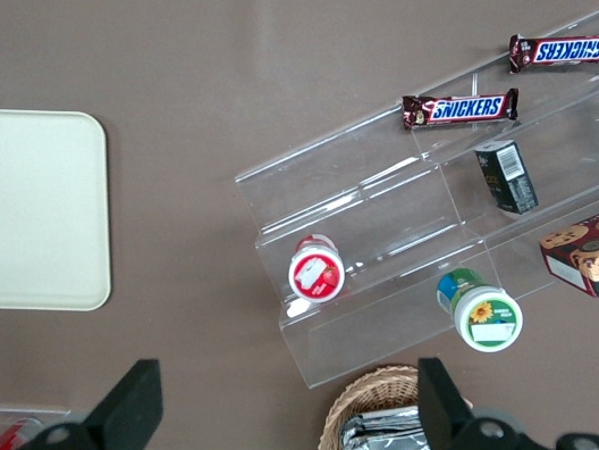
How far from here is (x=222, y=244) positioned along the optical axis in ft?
1.97

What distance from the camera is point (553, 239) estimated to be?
1.430ft

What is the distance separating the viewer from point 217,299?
0.61 meters

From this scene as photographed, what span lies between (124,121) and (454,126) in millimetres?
416

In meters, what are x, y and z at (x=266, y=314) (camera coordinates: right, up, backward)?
(-0.045, -0.120, -0.616)

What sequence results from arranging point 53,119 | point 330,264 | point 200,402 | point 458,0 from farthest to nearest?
point 200,402, point 53,119, point 458,0, point 330,264

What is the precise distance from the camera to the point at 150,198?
1.950ft

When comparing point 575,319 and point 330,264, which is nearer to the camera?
point 330,264

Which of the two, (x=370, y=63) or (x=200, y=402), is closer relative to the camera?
(x=370, y=63)

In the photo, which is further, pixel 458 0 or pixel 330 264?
pixel 458 0

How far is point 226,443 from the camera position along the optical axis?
65.2cm

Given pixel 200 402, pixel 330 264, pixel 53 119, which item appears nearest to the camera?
pixel 330 264

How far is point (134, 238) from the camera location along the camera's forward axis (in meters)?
0.60

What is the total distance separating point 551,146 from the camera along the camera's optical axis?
0.56m

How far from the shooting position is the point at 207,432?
25.60 inches

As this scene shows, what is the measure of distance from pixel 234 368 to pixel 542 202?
0.46 m

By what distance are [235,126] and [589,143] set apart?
1.479 ft

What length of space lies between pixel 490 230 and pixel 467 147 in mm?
115

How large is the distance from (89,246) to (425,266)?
44.0 cm

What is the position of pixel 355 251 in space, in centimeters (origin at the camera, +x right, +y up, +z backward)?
(7.4, -3.5, -59.6)

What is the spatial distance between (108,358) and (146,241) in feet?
0.57

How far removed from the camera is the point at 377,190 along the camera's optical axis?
569mm

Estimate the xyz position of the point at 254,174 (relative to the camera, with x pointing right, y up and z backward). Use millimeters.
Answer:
(-57, 65, -579)
